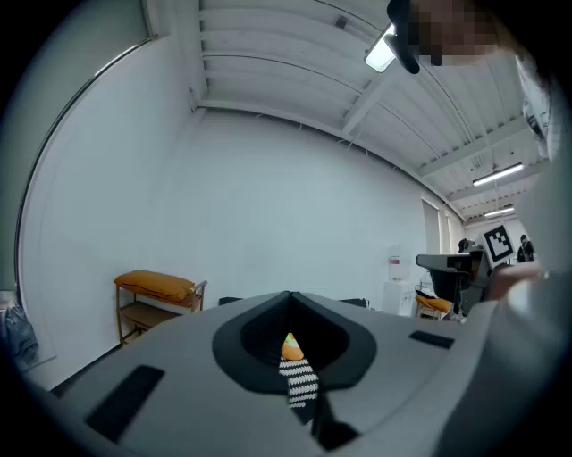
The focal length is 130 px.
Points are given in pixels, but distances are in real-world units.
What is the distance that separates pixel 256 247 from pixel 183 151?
128.4 centimetres

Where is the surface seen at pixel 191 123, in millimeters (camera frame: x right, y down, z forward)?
(-1126, -1236, 1099)

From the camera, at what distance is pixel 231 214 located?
1166mm

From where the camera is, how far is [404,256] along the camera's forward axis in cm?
138.1

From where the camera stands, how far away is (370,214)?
5.272ft

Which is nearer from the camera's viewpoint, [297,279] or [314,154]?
[297,279]

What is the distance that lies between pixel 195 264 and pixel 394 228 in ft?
8.141

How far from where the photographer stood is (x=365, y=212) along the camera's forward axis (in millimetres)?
1584

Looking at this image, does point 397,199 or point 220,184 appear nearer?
point 220,184

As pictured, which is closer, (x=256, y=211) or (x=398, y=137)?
(x=256, y=211)

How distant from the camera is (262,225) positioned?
1.226m

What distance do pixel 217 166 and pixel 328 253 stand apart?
1.444m

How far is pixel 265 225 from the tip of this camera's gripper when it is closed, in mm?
1152

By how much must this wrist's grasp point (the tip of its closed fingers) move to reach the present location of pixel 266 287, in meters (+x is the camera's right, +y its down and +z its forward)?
(-0.216, 0.456, 1.036)

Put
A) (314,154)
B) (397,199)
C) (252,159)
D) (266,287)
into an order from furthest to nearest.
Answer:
1. (397,199)
2. (314,154)
3. (252,159)
4. (266,287)

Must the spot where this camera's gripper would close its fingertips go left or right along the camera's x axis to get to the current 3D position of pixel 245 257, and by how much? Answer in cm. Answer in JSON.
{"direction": "left", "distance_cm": 40.0}

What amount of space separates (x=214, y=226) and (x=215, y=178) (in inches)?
19.00

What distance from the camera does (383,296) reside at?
4.860 ft

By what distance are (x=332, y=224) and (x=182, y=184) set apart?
1580 mm

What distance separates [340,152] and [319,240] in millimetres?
1290

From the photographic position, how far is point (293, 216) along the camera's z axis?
132.0 centimetres

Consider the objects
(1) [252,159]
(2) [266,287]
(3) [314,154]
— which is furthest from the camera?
(3) [314,154]

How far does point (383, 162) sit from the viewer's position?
192.0 cm

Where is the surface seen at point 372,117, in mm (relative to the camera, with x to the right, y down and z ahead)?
(1067, -1482, 1282)

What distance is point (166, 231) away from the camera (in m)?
0.974

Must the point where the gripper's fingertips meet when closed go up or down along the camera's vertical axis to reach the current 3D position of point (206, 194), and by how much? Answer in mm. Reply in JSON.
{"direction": "up", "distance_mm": 401}

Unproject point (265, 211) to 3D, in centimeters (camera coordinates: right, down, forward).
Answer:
(-22.7, -18.0, 125.4)
